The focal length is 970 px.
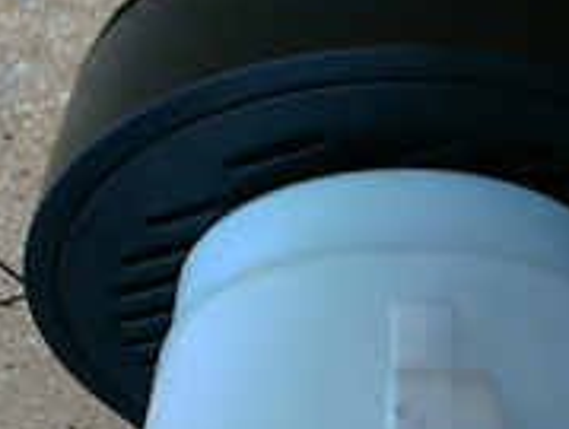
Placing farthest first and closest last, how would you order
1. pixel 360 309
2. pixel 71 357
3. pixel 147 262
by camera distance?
pixel 71 357 → pixel 147 262 → pixel 360 309

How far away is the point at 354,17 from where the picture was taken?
0.380 ft

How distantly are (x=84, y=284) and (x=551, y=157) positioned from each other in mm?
72

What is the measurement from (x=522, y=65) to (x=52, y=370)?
0.506 feet

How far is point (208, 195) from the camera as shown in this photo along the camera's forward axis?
13.2 cm

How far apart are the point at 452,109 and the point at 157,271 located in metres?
0.05

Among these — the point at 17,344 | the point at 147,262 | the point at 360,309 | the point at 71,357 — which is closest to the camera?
the point at 360,309

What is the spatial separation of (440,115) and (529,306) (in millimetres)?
25

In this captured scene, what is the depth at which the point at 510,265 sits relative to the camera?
11.6 centimetres

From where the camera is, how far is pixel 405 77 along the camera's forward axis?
4.48 inches

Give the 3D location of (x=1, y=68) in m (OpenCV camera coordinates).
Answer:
(-0.045, -0.023, 0.159)

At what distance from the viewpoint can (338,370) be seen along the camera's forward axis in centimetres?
10.8

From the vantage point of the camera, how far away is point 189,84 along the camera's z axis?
0.12 m

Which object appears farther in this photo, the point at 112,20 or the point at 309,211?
the point at 112,20

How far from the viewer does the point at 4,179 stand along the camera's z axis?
0.18 m

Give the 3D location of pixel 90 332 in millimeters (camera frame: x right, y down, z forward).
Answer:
(-31, 19, 160)

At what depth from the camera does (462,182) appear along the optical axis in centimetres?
12.1

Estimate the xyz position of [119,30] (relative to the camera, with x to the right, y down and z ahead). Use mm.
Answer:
(-23, -26, 142)

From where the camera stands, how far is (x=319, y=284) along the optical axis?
11.5 cm

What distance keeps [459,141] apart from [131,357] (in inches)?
2.89

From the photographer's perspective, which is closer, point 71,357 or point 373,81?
point 373,81

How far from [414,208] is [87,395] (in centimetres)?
14.4

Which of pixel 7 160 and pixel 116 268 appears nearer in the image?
pixel 116 268
